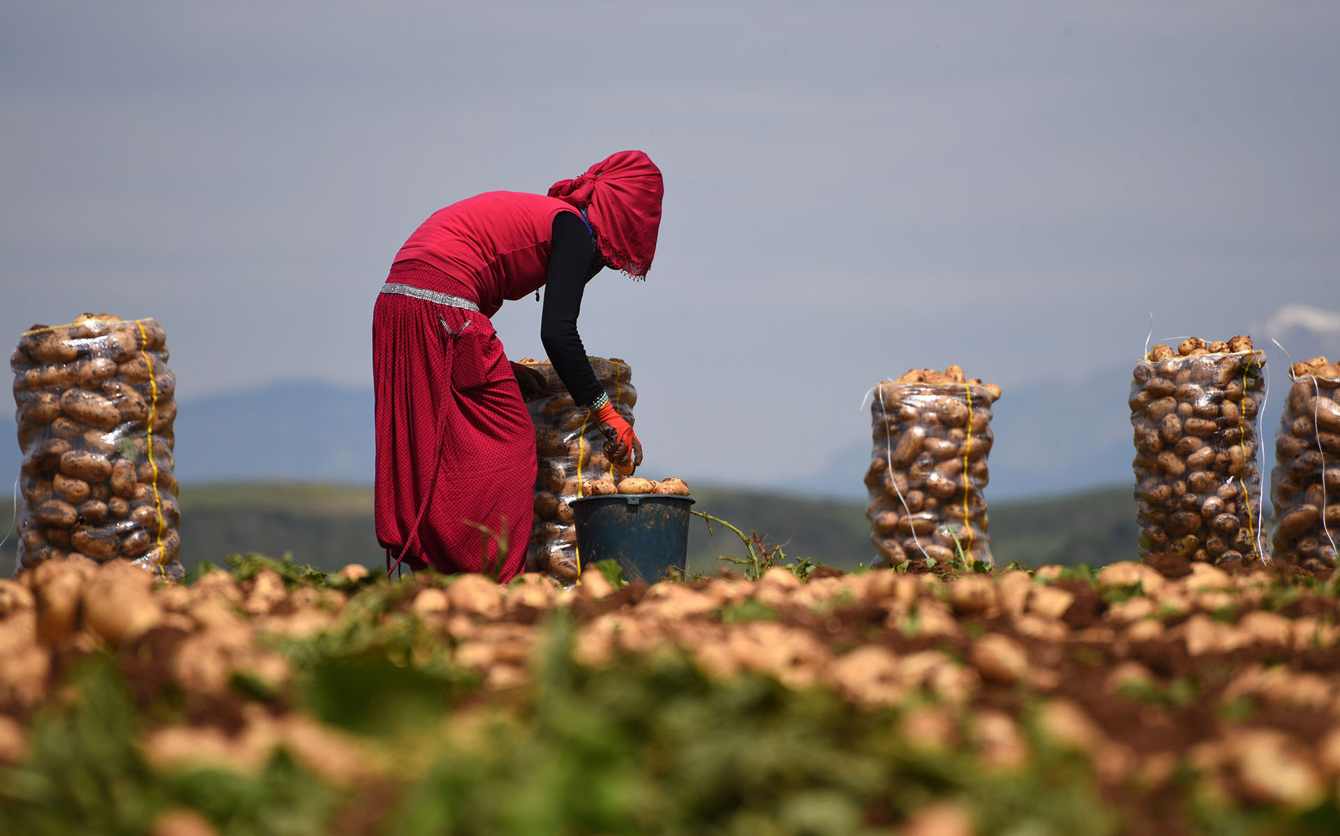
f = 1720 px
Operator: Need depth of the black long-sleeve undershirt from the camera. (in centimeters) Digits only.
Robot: 481
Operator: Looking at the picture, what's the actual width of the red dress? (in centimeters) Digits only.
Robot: 42
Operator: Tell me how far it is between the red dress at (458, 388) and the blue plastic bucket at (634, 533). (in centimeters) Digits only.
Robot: 64
